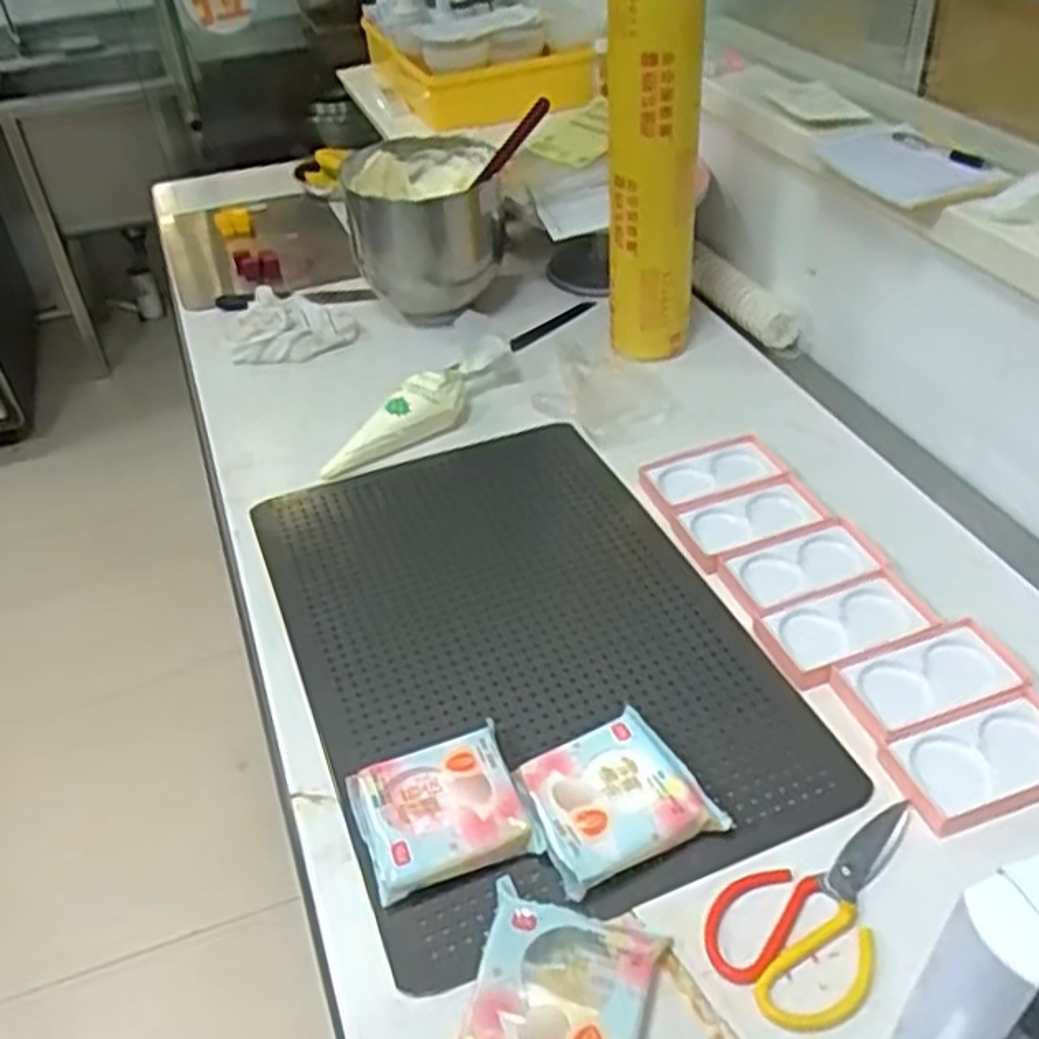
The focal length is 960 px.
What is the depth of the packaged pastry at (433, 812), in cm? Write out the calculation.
Edge pixels: (362, 840), (515, 786)
True size ≈ 12.5 cm
Size in pixels = √((515 − 362)² + (840 − 786)²) = 162 px
Depth = focal length × true size ÷ size in pixels = 960 × 12.5 ÷ 162 = 74.1 cm
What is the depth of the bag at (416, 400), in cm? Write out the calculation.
Edge pixels: (321, 478), (509, 343)
True size ≈ 28.3 cm
Size in pixels = √((509 − 321)² + (478 − 343)²) = 231 px
Depth = focal length × true size ÷ size in pixels = 960 × 28.3 ÷ 231 = 117.6 cm
